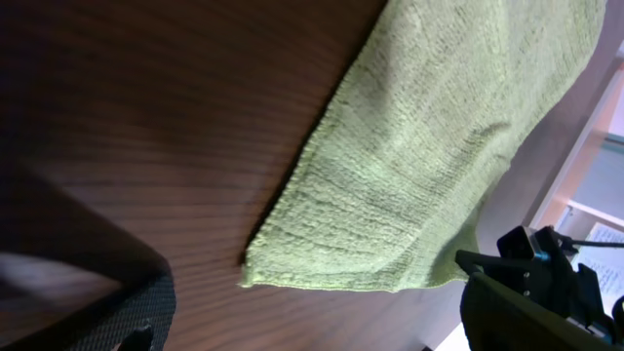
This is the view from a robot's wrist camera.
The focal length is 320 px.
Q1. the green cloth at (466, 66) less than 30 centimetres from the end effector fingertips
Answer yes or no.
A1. Yes.

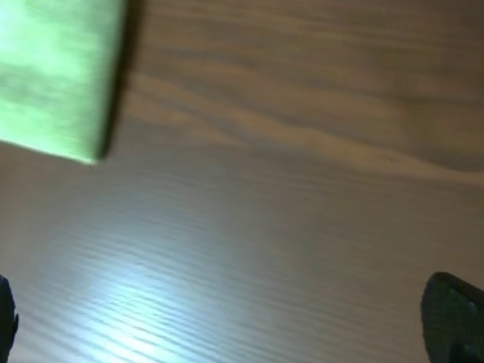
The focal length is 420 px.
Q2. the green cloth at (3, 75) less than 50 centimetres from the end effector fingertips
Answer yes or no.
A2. Yes.

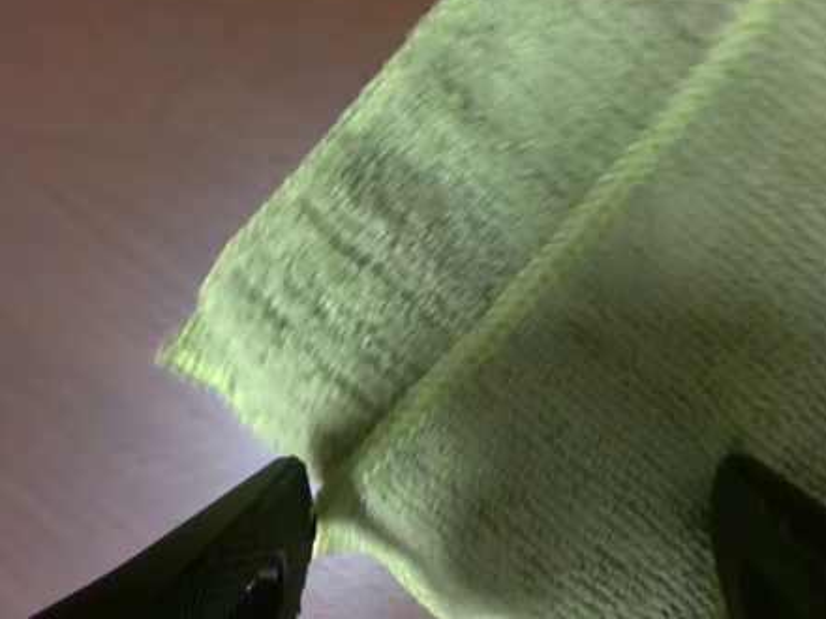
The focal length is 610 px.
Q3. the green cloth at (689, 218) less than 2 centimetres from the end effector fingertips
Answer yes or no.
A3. No.

